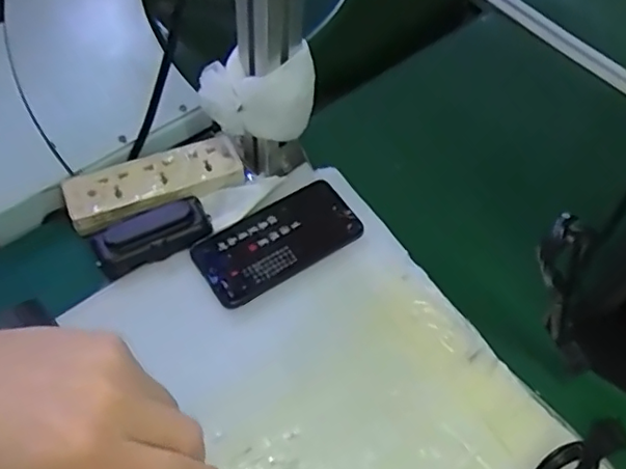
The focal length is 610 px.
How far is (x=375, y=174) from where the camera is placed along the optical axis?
94.7 centimetres

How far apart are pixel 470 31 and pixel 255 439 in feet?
2.02

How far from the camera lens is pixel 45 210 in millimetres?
597

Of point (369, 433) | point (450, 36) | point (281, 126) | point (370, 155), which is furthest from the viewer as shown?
point (370, 155)

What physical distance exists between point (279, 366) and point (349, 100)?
1.437 ft

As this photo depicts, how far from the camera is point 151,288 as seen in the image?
554 millimetres

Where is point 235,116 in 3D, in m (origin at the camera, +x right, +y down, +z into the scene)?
(-0.069, -0.104, 0.542)

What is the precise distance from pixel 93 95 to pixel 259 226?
13.28 inches

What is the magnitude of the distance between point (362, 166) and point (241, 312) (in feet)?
1.46

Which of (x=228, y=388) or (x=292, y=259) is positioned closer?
(x=228, y=388)

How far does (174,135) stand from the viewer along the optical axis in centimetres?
65.8

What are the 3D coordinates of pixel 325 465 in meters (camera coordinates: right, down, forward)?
(0.010, 0.183, 0.483)

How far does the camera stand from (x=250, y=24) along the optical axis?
48.4cm

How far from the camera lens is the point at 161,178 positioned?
60.3 centimetres

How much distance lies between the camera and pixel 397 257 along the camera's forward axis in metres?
0.58

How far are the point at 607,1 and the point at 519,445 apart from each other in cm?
93.5

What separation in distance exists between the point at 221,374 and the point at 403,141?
0.54 m

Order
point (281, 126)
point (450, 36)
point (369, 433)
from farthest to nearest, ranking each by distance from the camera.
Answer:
point (450, 36) > point (281, 126) > point (369, 433)

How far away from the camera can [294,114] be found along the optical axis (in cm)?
55.1

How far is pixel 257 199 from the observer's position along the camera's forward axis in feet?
2.01

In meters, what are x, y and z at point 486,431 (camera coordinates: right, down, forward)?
(0.143, 0.162, 0.501)

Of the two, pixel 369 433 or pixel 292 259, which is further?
pixel 292 259

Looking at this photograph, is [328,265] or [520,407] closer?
[520,407]
